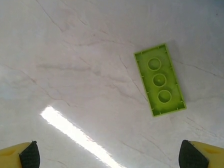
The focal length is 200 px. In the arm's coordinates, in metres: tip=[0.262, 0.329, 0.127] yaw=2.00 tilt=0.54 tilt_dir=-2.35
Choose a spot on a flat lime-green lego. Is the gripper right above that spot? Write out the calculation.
Flat lime-green lego: pixel (159, 79)
Going straight down, the gripper lands at: (131, 116)
Offset right in the image ≈ 0.029 m
Offset up in the image ≈ 0.039 m
Image right, in the arm's axes = (cos(yaw), sin(yaw)) = (cos(2.00), sin(2.00)) = (-0.416, 0.909)
Image up, in the arm's axes = (-sin(yaw), cos(yaw)) = (-0.909, -0.416)
Move = offset right × image right + offset up × image up = 0.029 × (-0.416, 0.909) + 0.039 × (-0.909, -0.416) = (-0.048, 0.010) m
Target = tip + move = (0.262, 0.329) + (-0.048, 0.010) = (0.214, 0.339) m
Distance to move = √((-0.048)² + 0.010²) = 0.049 m
Lined up (within 0.02 m)? 0.049 ≥ 0.02, so no
